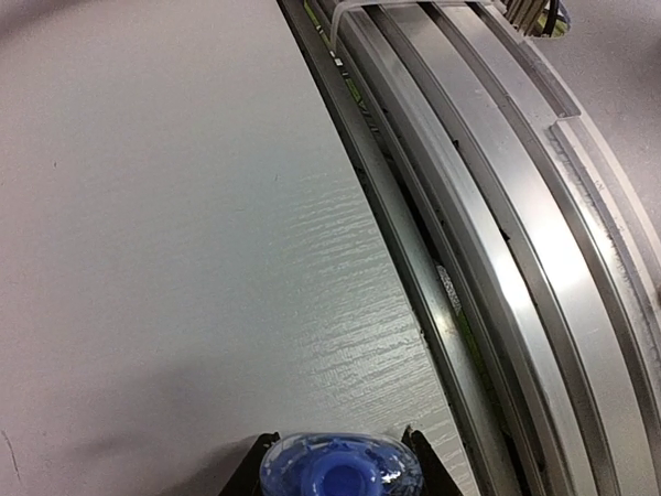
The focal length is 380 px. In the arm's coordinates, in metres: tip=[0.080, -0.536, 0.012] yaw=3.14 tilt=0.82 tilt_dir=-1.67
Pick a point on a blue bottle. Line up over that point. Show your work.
Blue bottle: pixel (340, 480)
Spot straight below the gripper: (339, 452)
Error right in the image ≈ -0.003 m
Error up in the image ≈ -0.001 m
Image right, in the arm's axes = (cos(yaw), sin(yaw)) = (cos(3.14), sin(3.14)) = (-1.000, 0.002)
Image up, in the arm's axes = (-sin(yaw), cos(yaw)) = (-0.002, -1.000)
Move = error right × image right + error up × image up = -0.003 × (-1.000, 0.002) + (-0.001) × (-0.002, -1.000) = (0.003, 0.001) m
Goal = tip + move = (0.080, -0.536) + (0.003, 0.001) = (0.083, -0.535) m
Length of the move = √(0.003² + 0.001²) = 0.003 m
Lined up before moving (within 0.02 m)? 0.003 < 0.02, so yes
